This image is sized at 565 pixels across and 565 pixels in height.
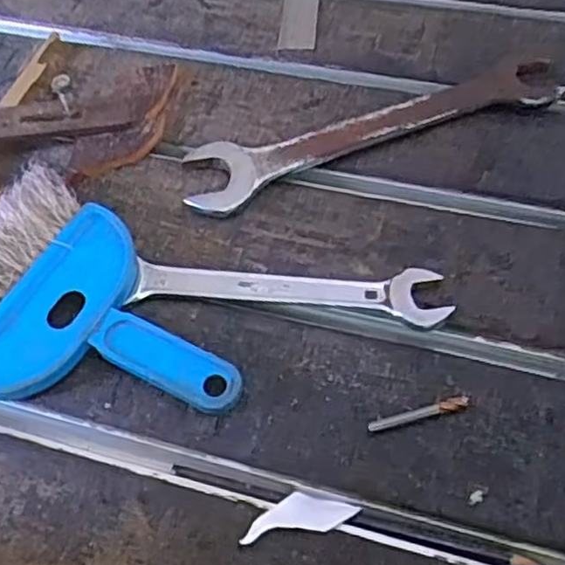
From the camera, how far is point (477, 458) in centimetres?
32.2

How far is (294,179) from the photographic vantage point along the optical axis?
16.92 inches

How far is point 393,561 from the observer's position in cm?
29.6

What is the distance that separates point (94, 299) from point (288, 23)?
0.906 ft

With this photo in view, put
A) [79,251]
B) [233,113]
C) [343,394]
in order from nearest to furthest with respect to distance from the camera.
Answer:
1. [343,394]
2. [79,251]
3. [233,113]

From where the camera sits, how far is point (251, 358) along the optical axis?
354 mm

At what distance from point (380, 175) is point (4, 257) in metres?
0.227

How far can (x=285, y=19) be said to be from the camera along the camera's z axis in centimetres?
52.1

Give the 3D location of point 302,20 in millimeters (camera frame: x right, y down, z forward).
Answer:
(14, -193, 519)

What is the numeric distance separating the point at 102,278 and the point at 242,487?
0.438 ft

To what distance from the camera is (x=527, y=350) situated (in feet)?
1.188

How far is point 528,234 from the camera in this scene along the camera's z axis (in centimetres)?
40.5

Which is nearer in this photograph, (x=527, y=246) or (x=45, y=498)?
(x=45, y=498)

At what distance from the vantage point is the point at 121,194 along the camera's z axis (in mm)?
427

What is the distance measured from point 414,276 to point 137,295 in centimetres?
14.8

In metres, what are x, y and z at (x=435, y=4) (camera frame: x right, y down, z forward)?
(0.115, -0.209, 0.538)

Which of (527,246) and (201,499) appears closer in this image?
(201,499)

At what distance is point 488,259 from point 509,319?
0.040 m

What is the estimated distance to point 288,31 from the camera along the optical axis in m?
0.516

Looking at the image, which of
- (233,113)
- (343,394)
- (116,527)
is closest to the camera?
(116,527)

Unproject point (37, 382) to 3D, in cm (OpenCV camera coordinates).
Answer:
(-12.1, 4.9, 33.6)

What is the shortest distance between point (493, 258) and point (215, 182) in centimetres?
17.0
